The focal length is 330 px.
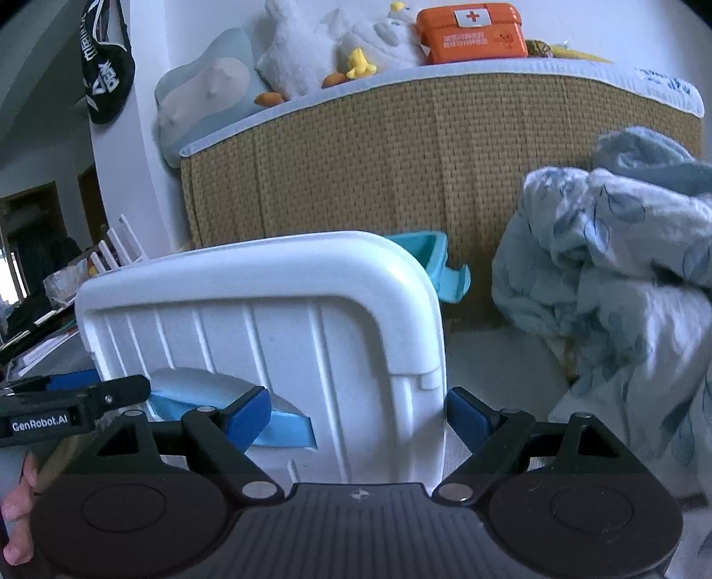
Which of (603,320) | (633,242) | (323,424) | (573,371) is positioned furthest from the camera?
(573,371)

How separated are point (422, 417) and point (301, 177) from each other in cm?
53.6

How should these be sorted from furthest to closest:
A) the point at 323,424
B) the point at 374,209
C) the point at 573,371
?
the point at 374,209
the point at 573,371
the point at 323,424

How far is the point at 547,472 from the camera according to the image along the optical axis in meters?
0.055

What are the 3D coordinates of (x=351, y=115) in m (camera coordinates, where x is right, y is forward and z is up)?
(-0.010, 0.495, 0.344)

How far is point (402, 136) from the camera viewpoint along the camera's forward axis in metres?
0.492

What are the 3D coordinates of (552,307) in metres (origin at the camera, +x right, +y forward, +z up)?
(0.242, 0.359, 0.010)

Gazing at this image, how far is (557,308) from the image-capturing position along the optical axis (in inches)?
13.53

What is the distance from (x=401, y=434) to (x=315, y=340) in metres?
0.053

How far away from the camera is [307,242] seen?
11.5 cm

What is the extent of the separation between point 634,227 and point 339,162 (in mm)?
470

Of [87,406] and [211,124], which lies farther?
[211,124]

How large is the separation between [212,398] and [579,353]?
37.0 cm

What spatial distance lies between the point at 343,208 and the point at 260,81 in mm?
379

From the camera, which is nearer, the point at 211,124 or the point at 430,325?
the point at 430,325

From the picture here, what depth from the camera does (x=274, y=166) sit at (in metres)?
0.560

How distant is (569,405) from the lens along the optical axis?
10.20 inches

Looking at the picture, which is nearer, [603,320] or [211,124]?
[603,320]

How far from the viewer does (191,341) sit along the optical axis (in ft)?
0.489

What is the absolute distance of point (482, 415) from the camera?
97 mm

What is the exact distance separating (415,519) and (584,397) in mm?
295

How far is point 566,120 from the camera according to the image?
0.406m

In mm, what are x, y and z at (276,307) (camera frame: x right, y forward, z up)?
(-32, 129, 4)
